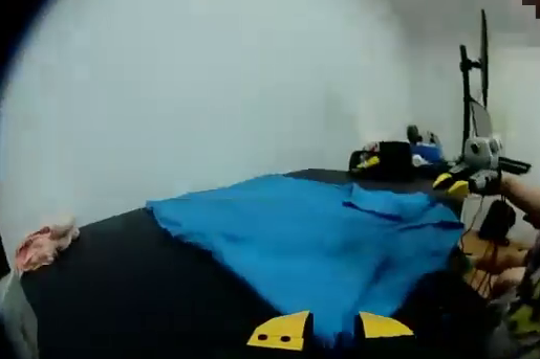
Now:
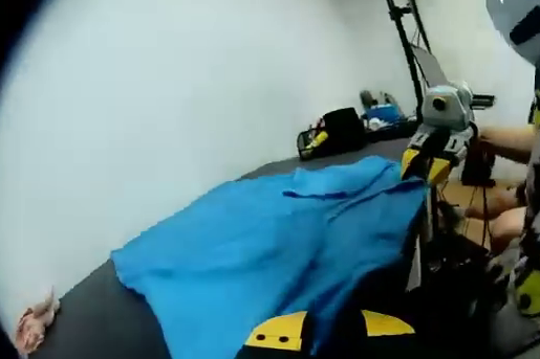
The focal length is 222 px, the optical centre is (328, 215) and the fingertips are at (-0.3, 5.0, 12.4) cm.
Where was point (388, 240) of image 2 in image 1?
[438, 258]
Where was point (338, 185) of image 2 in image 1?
[391, 209]
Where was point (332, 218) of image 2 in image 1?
[388, 234]
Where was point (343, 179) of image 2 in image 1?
[395, 205]
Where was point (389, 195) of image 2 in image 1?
[435, 228]
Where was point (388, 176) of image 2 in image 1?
[434, 212]
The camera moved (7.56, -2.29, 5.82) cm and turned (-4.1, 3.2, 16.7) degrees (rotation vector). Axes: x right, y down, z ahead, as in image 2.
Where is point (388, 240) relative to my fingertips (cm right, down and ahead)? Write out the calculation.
Match in image 1: (438, 258)
Lens distortion: too large to triangulate
Depth by eye ≈ 17.7 cm
Right of the camera = (x − centre x) × depth / focal length = (388 − 328) × 17.7 / 222 = 4.8 cm
Down from the camera = (y − centre y) × depth / focal length = (240 − 215) × 17.7 / 222 = 2.0 cm
From the fingertips = (right, down, depth) − fingertips = (4.8, 2.0, 17.7) − (-0.3, 5.0, 12.4) = (5.1, -3.0, 5.3) cm
Between the fingers? no
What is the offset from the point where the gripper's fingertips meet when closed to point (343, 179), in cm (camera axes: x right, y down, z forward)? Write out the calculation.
Match in image 1: (395, 205)
Lens distortion: too large to triangulate
Depth by eye ≈ 36.7 cm
Right of the camera ≈ 2.4 cm
Down from the camera ≈ -6.1 cm
From the fingertips = (right, down, depth) − fingertips = (2.4, -6.1, 36.7) − (-0.3, 5.0, 12.4) = (2.7, -11.1, 24.3) cm
Between the fingers? no
